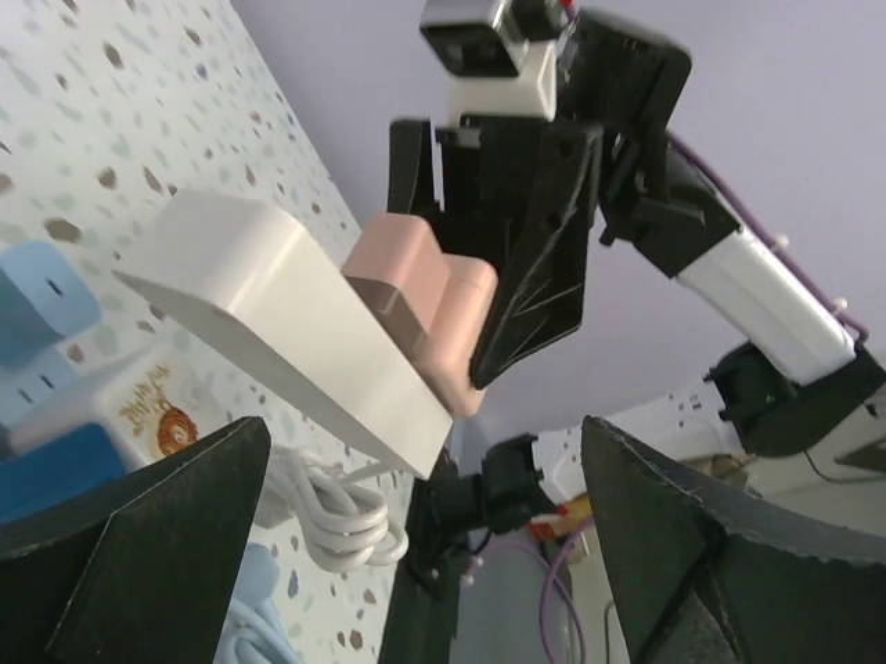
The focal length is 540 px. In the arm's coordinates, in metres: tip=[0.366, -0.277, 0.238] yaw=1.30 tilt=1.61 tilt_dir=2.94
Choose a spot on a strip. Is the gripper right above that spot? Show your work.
Strip: at (277, 325)
Spot straight below the gripper: left of the picture
Gap right in the picture: about -0.039 m (measured in the arm's xy plane; from this camera angle, the point appears right of the landing spot)
Gap up in the picture: about 0.015 m
Picture right, in the arm's axes = (cos(yaw), sin(yaw)) = (cos(1.30), sin(1.30)) = (0.267, 0.964)
Picture up, in the arm's axes = (-sin(yaw), cos(yaw)) = (-0.964, 0.267)
Move = gap right * picture right + gap up * picture up = -0.039 * (0.267, 0.964) + 0.015 * (-0.964, 0.267) = (-0.025, -0.034) m
Target = tip + move = (0.366, -0.277) + (-0.025, -0.034) = (0.341, -0.311) m
Distance to move = sqrt((-0.025)^2 + (-0.034)^2) = 0.042 m
Lined up (within 0.02 m)? 0.042 >= 0.02, so no
